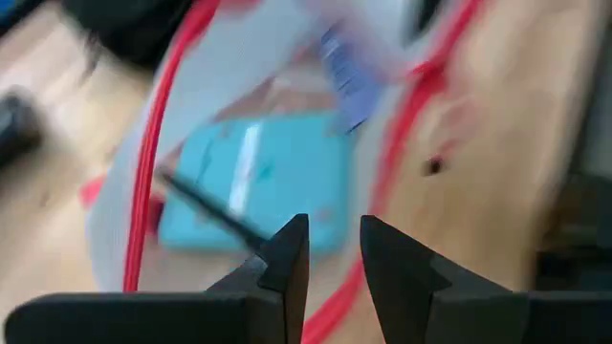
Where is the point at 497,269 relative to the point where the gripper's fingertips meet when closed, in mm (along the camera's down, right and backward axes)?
(43, 114, -91)

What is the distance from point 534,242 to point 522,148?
0.244ft

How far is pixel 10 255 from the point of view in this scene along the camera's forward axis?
27.9 cm

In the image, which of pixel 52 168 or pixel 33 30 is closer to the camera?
pixel 52 168

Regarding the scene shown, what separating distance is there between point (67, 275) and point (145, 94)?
0.649 ft

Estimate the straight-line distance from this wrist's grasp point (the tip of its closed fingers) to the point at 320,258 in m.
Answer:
0.121

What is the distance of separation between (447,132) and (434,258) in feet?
0.685

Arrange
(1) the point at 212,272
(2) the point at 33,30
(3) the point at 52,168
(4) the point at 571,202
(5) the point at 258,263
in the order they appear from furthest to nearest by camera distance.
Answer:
1. (2) the point at 33,30
2. (3) the point at 52,168
3. (1) the point at 212,272
4. (4) the point at 571,202
5. (5) the point at 258,263

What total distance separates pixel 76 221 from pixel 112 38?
0.568 ft

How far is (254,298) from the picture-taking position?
0.035 metres

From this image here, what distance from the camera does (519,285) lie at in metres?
0.194

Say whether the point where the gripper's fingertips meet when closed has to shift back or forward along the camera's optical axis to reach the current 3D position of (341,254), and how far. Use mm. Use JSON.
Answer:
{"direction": "forward", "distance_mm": 112}

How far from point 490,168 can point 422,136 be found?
57mm

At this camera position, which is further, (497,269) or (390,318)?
(497,269)

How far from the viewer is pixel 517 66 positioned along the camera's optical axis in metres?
0.273

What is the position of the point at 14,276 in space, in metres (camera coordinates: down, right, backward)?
(0.089, -0.256, -0.268)

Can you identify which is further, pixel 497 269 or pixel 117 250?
pixel 117 250

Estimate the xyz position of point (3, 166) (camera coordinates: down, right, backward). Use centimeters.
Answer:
(-0.9, -32.6, -32.7)

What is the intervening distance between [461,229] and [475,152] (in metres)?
0.066

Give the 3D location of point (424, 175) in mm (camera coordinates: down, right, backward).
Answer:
(0, 90, -241)

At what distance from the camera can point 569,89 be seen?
254mm

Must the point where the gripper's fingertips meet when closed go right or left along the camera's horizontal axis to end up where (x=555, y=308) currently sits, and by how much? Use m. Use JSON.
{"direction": "right", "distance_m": 0.018}

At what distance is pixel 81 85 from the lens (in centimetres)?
37.5

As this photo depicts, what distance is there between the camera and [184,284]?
0.236 meters

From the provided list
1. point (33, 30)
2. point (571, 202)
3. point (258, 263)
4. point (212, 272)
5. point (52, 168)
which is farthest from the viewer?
point (33, 30)

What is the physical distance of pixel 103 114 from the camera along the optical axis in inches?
13.55

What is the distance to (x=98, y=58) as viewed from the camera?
39.3 cm
